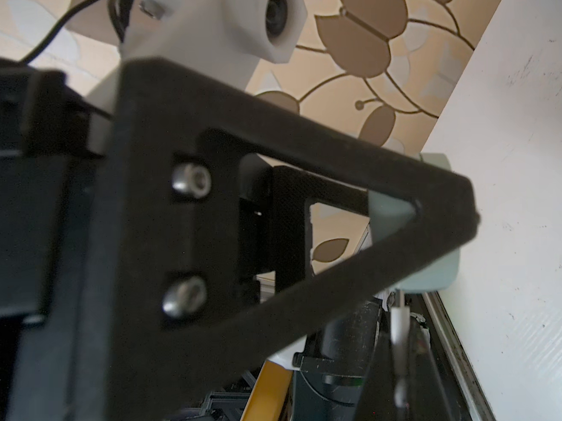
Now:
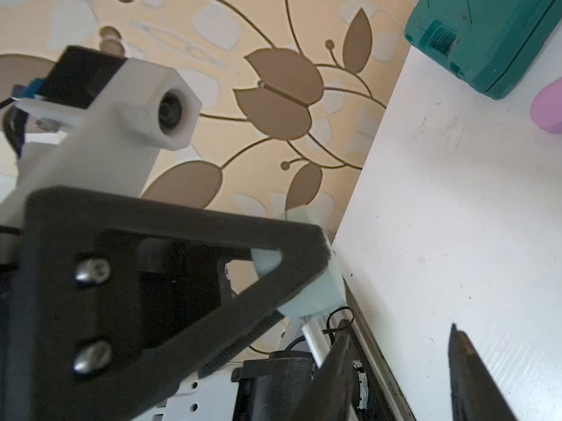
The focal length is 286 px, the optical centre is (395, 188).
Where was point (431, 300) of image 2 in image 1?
[516, 274]
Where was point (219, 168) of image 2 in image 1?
[297, 101]
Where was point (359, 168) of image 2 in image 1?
[434, 116]
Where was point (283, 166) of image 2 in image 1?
[358, 105]
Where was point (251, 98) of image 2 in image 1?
[331, 27]
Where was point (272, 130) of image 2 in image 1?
[350, 65]
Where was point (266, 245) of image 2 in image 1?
[400, 191]
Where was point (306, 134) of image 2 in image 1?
[384, 72]
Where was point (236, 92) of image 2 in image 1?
[317, 18]
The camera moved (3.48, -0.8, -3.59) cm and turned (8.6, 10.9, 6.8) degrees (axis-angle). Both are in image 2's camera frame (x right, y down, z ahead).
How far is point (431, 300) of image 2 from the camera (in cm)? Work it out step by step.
In image 1: (516, 274)
Lens distortion: small, but non-square pixels can throw off triangulation
Estimated depth ≈ 32.1 cm
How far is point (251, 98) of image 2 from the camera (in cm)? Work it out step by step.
In image 1: (331, 27)
Lens distortion: small, but non-square pixels can throw off triangulation
Estimated depth ≈ 50.0 cm
